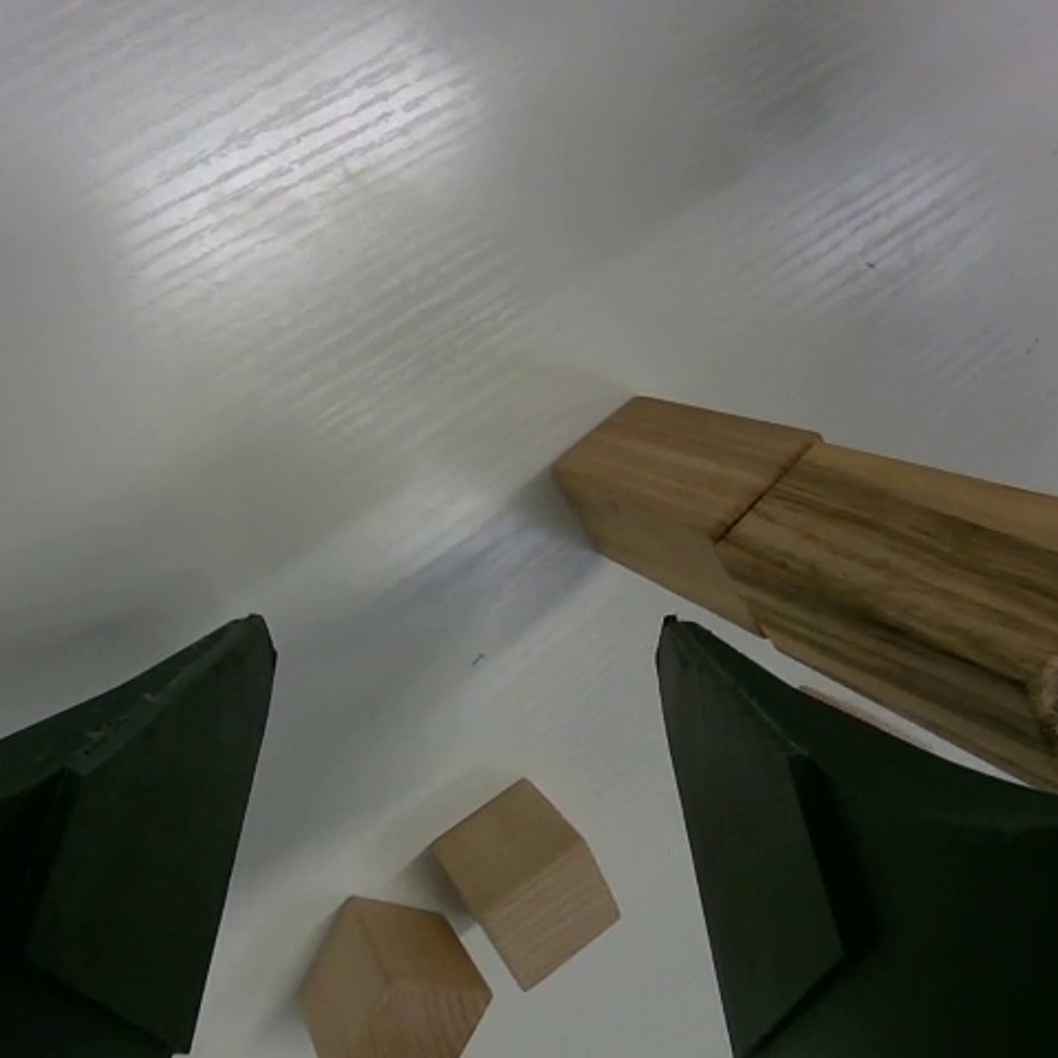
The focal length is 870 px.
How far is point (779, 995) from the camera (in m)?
0.089
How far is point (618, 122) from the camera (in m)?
0.188
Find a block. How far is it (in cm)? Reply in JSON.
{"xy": [523, 869], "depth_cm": 20.0}
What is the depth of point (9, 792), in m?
0.076
